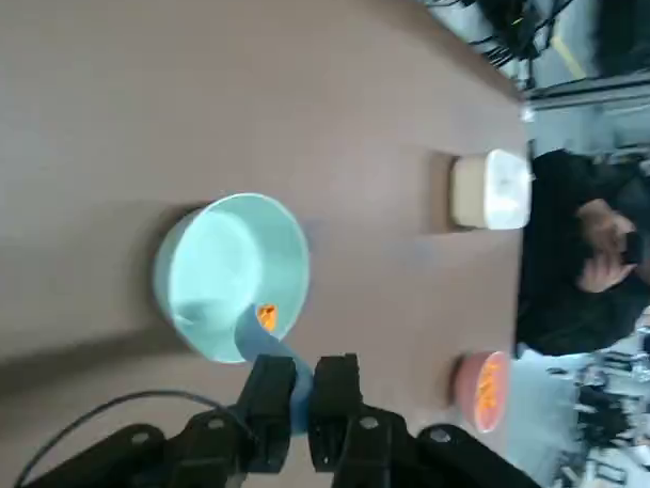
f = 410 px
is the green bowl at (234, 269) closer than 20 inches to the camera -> yes
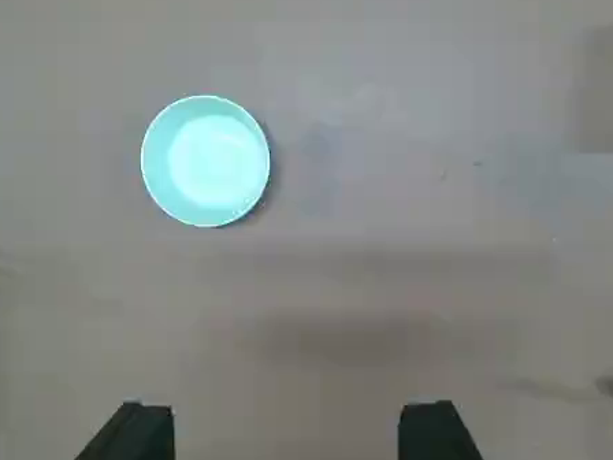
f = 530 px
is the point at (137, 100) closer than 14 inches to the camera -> no
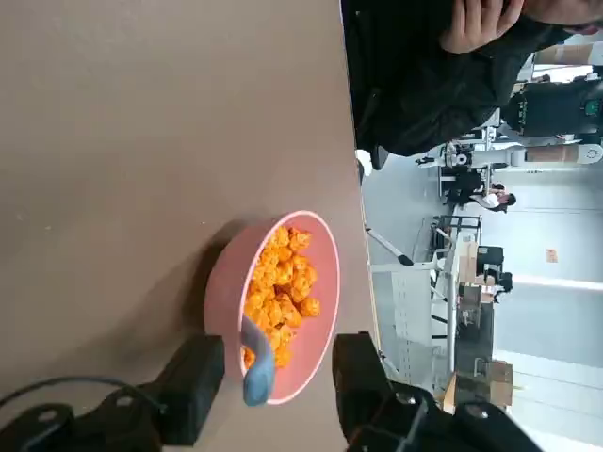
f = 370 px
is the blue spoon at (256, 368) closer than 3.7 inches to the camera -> no
